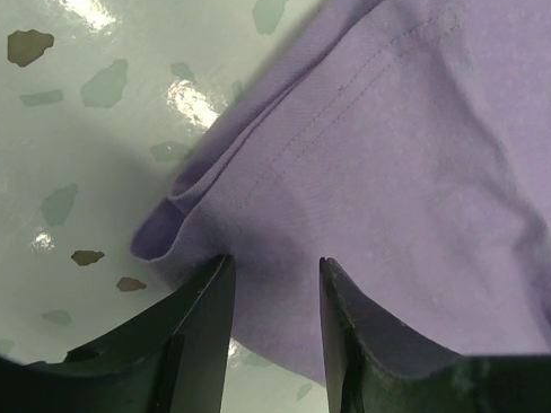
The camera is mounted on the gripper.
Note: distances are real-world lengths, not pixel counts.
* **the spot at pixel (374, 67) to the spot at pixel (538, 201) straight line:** 0.12 m
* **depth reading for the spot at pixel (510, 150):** 0.20 m
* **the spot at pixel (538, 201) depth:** 0.21 m
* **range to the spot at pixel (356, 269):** 0.18 m
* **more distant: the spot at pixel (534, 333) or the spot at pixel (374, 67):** the spot at pixel (534, 333)
